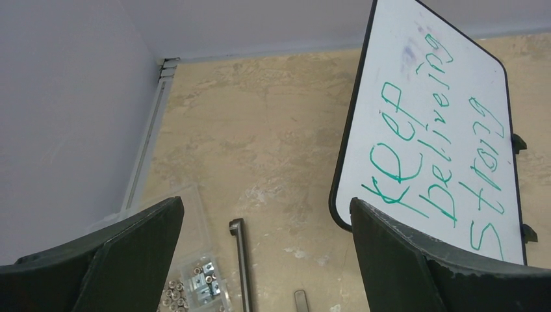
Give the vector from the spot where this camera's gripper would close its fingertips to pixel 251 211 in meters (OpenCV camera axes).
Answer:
(-0.040, 0.065, 0.320)

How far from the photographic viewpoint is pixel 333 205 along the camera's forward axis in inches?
10.65

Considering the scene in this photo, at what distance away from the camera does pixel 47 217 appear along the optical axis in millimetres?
398

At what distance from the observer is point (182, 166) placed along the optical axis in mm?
529

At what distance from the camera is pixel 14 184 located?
1.170 ft

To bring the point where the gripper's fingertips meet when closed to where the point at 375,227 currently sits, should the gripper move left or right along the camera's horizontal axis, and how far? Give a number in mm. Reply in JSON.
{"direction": "right", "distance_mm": 46}

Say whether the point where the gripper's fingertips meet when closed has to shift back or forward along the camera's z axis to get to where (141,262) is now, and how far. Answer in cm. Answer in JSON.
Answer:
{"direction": "back", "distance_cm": 4.2}

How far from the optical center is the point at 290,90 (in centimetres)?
59.1

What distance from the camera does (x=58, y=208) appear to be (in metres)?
0.416

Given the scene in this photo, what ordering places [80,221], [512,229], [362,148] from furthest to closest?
[80,221], [512,229], [362,148]

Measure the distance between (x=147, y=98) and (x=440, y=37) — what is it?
1.994 ft

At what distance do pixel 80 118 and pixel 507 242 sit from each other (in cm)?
65.9

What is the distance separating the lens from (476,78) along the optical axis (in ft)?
1.503

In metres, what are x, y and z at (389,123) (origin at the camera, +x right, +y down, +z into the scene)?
(0.133, -0.043, 0.339)

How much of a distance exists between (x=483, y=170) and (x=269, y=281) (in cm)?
34.2

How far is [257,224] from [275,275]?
3.33 inches

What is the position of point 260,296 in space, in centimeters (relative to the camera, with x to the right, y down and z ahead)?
(-2.8, 20.0, 40.3)

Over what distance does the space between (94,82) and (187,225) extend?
0.308m

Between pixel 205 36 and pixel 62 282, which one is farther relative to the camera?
pixel 205 36

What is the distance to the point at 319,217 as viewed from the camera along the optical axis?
450mm

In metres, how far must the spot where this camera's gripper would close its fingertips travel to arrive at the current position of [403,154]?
0.241

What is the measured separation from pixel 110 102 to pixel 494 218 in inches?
25.99

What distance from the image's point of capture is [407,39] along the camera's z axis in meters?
0.413

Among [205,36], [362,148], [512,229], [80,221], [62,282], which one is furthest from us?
[205,36]

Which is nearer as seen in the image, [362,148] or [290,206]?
[362,148]

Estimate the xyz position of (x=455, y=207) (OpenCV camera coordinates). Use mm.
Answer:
(215, 60, 338)

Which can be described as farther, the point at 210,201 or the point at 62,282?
the point at 210,201
